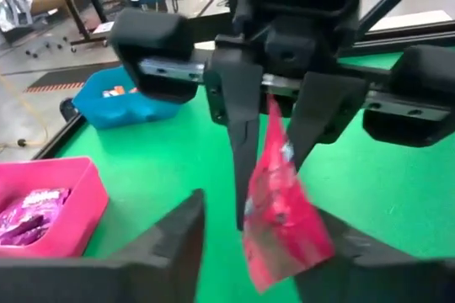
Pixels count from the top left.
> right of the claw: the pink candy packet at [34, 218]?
no
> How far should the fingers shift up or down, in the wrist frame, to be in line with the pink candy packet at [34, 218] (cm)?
down 12.7 centimetres
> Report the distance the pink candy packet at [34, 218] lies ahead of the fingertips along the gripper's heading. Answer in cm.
18.0 centimetres
